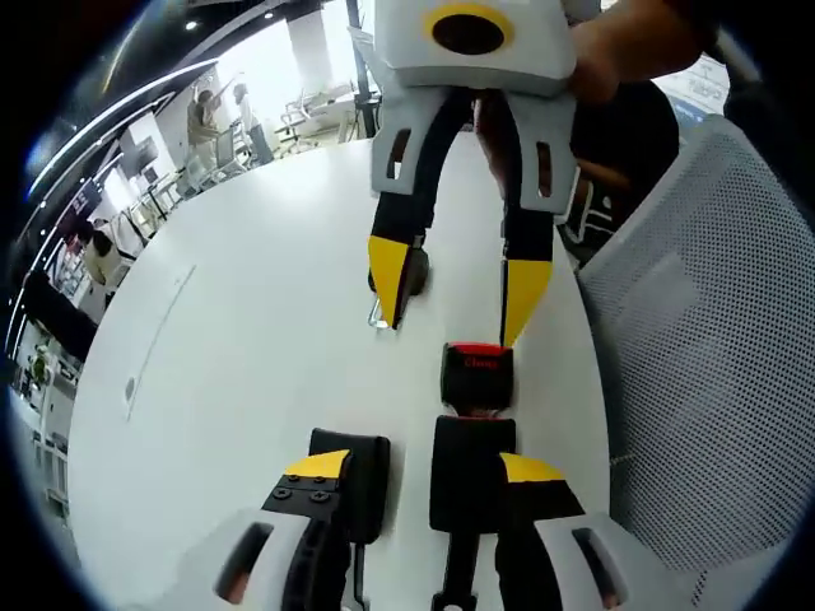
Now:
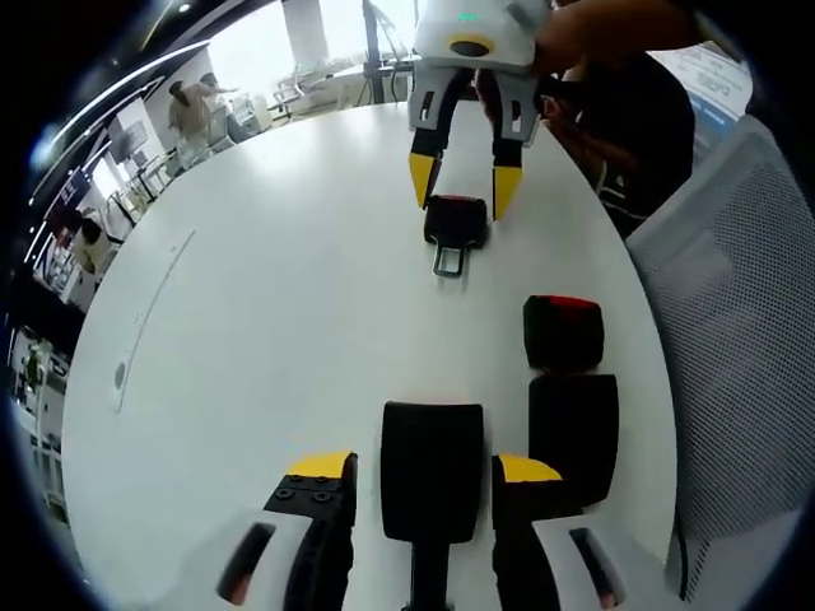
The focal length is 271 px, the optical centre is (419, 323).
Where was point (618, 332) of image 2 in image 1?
[548, 372]
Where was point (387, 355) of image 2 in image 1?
[330, 388]
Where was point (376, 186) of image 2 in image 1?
[344, 234]
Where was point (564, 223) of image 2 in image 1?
hidden
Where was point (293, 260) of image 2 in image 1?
[270, 303]
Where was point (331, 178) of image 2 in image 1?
[309, 224]
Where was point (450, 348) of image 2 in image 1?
[379, 385]
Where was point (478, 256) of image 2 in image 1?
[416, 302]
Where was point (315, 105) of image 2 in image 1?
[321, 127]
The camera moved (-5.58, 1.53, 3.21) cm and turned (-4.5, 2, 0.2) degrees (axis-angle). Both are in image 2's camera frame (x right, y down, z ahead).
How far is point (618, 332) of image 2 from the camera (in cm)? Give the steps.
Same point in image 1: (548, 372)
Lens distortion: too large to triangulate
Estimated depth ≈ 16.3 cm
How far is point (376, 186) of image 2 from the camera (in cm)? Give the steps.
Same point in image 1: (344, 234)
Lens distortion: too large to triangulate
Estimated depth ≈ 26.0 cm
